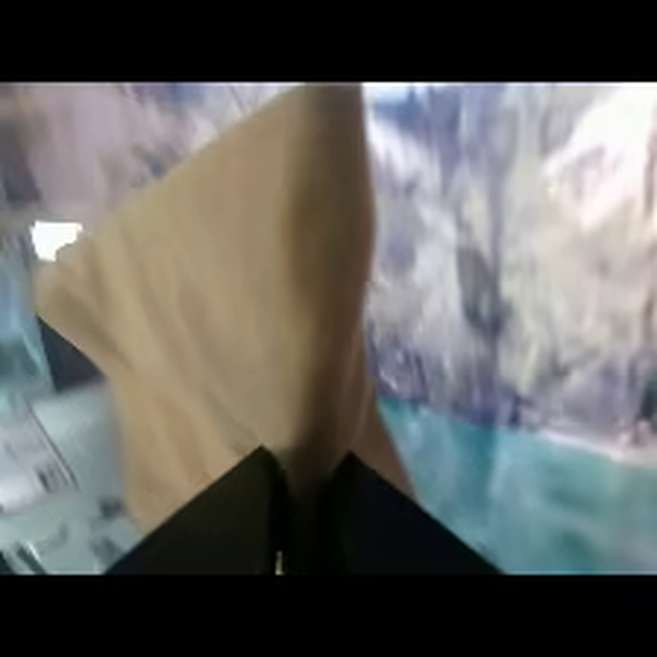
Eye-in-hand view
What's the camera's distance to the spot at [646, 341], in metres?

About 0.180 metres from the camera.

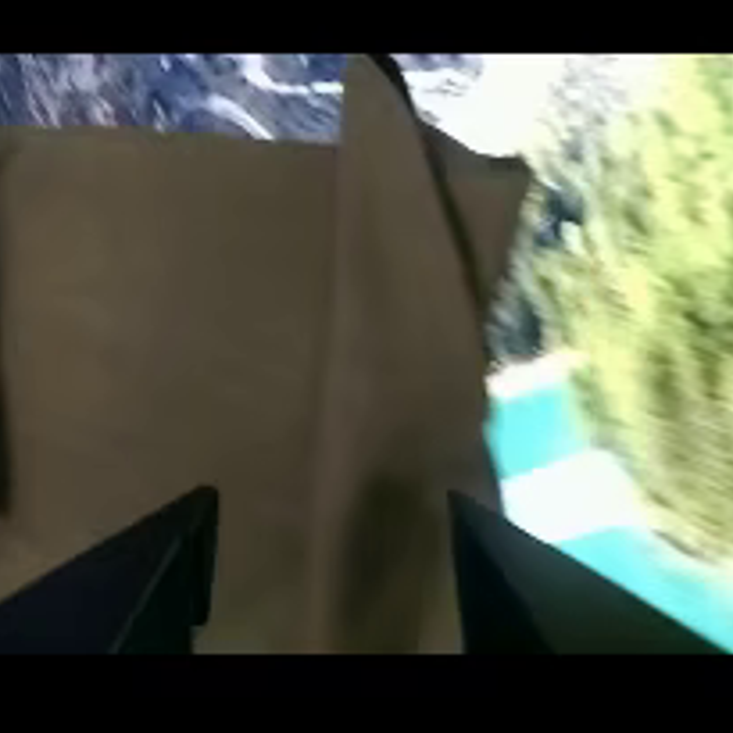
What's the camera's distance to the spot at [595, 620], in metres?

About 0.109 metres from the camera.

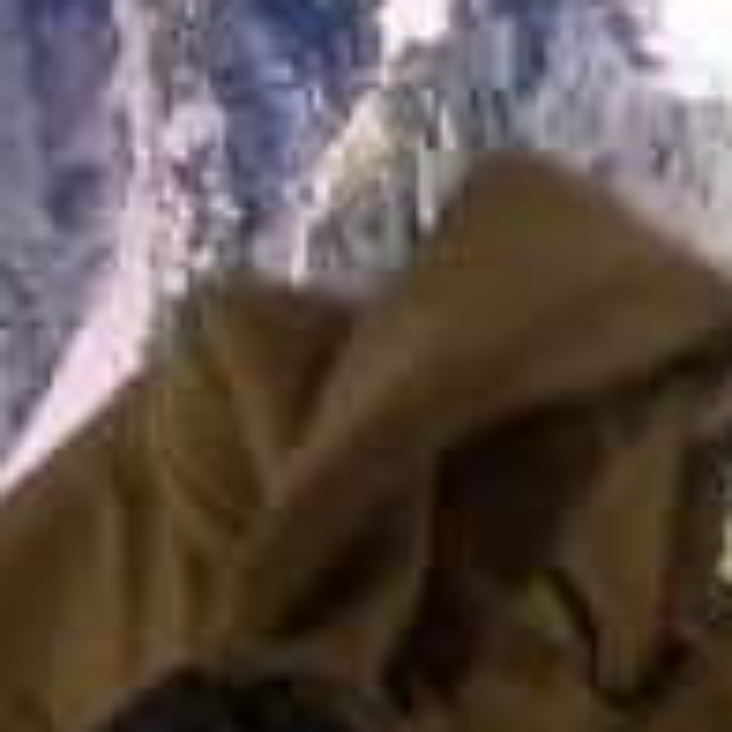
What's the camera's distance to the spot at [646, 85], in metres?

About 0.297 metres from the camera.

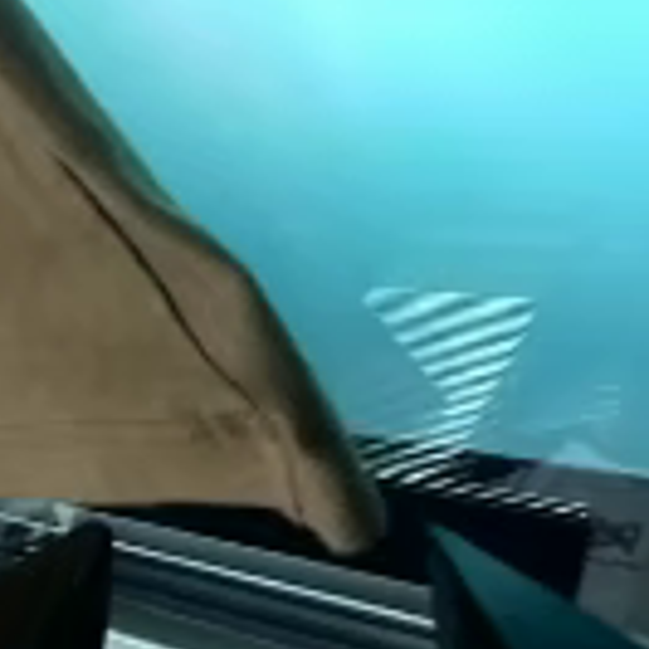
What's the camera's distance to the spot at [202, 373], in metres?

About 0.203 metres from the camera.

